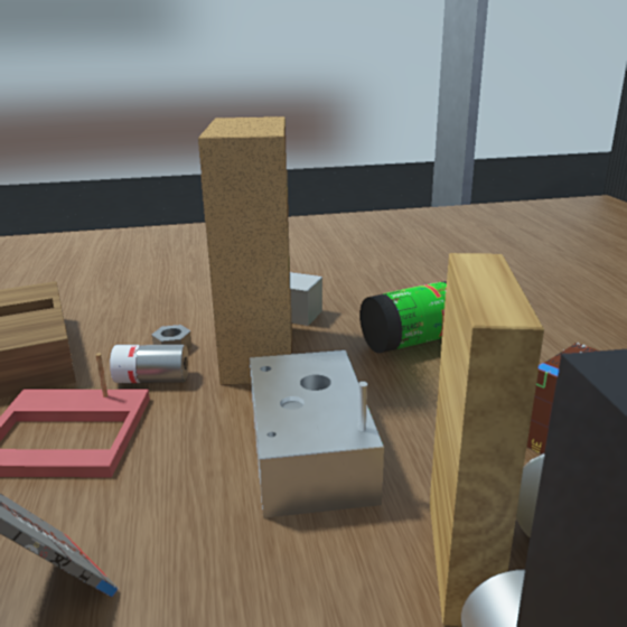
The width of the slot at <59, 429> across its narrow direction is 5.0 centimeters.
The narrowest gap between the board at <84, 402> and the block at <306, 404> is 8.9 centimeters.
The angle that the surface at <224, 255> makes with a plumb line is 0°.
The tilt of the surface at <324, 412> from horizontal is 0°.
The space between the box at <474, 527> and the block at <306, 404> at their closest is 3.1 centimeters.
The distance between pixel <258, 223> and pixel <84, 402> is 20.2 centimeters.
